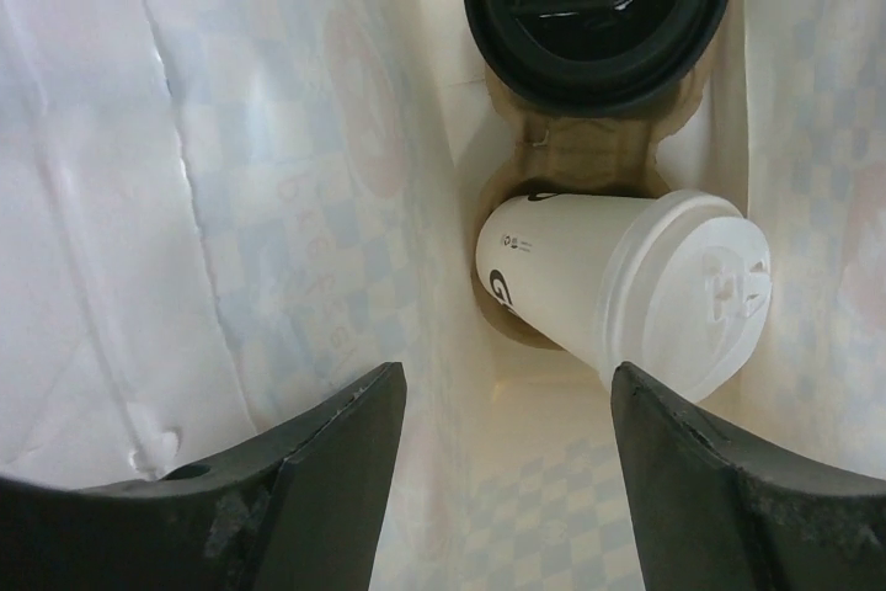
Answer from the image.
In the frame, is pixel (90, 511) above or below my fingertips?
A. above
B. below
B. below
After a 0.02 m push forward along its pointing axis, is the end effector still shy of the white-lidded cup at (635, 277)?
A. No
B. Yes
B. Yes
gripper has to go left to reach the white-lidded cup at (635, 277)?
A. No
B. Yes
A. No
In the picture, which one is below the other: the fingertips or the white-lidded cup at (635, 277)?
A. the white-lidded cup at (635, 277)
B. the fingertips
B. the fingertips
